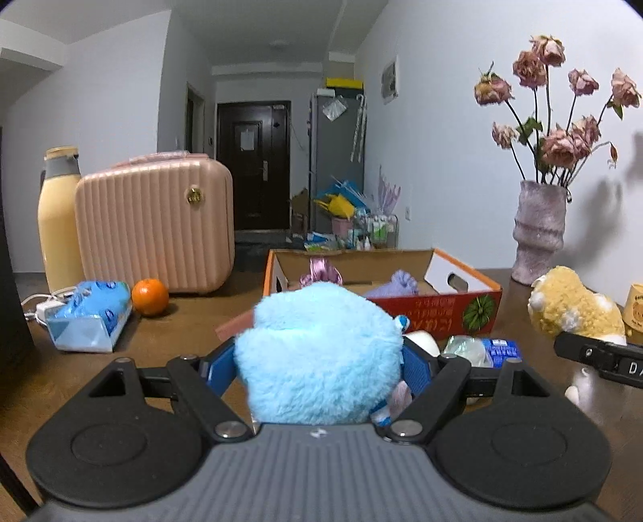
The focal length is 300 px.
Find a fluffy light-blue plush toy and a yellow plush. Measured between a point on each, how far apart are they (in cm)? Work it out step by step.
Fluffy light-blue plush toy: pixel (320, 357), depth: about 12.0 cm
Yellow plush: pixel (561, 305), depth: about 16.5 cm
Offset in the image plane: about 17.6 cm
Depth offset = 16.5 - 12.0 = 4.5 cm
Straight-line distance = sqrt(offset in the image plane^2 + depth offset^2) = sqrt(17.6^2 + 4.5^2) = 18.2 cm
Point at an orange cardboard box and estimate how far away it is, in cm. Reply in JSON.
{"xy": [456, 301], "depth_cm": 36.7}
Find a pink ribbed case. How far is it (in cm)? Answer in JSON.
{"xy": [157, 214], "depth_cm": 44.8}
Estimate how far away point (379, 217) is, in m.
2.038
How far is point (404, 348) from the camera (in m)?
0.132
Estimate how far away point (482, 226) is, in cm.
112.9
